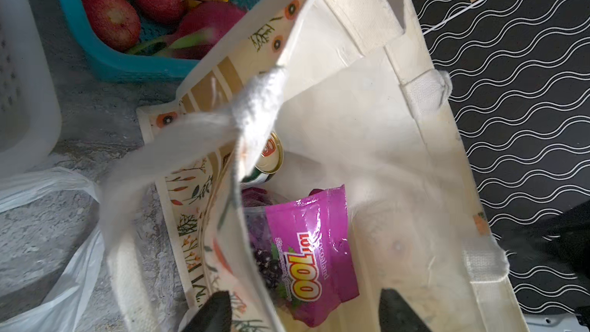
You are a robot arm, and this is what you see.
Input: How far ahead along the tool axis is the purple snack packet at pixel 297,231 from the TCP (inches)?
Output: About 5.5 inches.
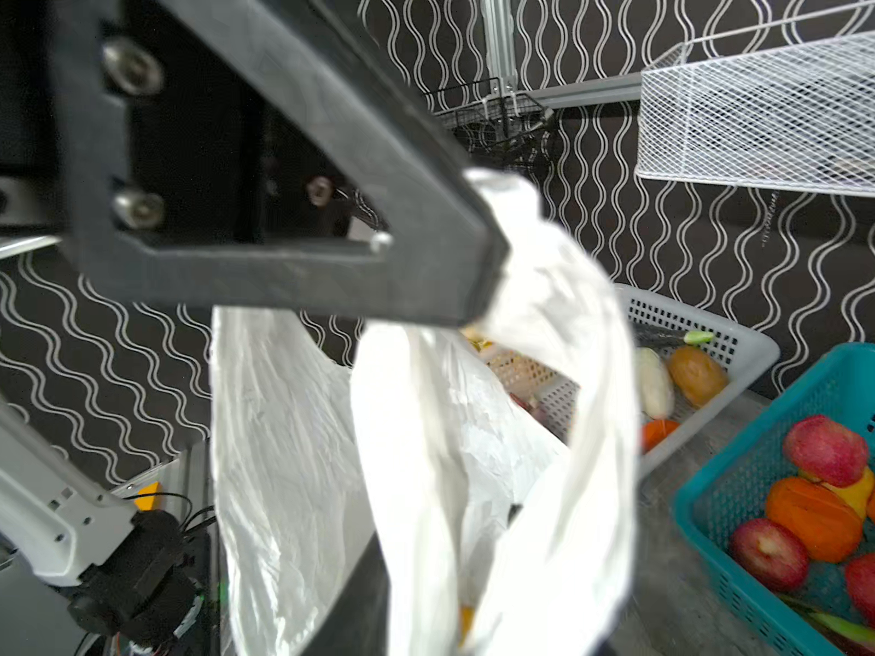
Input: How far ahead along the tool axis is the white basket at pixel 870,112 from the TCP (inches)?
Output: About 9.5 inches.
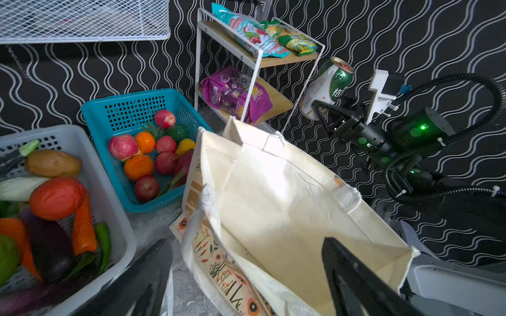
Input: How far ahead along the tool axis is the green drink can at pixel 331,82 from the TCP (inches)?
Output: About 11.5 inches.
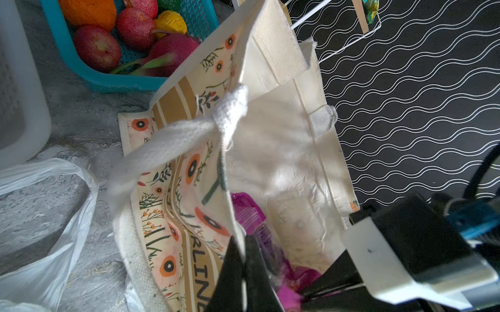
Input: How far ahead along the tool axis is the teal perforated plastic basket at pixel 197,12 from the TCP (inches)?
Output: About 15.6 inches.
